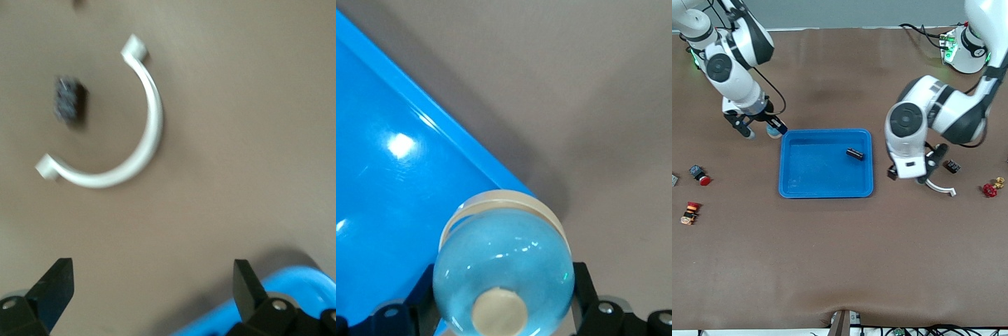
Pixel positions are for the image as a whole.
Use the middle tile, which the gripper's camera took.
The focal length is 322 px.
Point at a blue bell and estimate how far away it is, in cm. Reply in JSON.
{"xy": [504, 279], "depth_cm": 11.2}
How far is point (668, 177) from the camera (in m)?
0.246
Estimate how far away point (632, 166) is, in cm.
24.6
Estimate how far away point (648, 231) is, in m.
0.260
